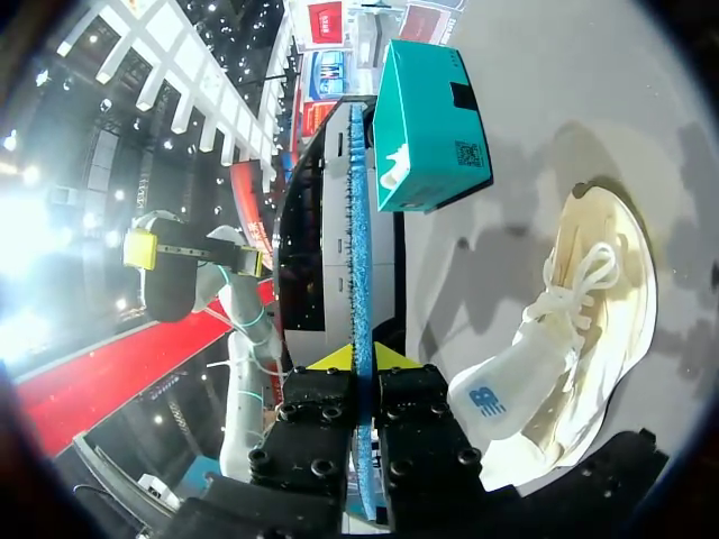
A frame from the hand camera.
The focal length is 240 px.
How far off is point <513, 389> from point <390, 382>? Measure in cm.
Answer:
10.0
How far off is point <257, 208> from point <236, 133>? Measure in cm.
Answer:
273.1
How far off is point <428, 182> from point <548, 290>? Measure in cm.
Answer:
27.8
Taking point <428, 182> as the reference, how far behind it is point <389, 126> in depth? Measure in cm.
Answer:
27.4
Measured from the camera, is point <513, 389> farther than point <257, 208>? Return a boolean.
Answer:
false
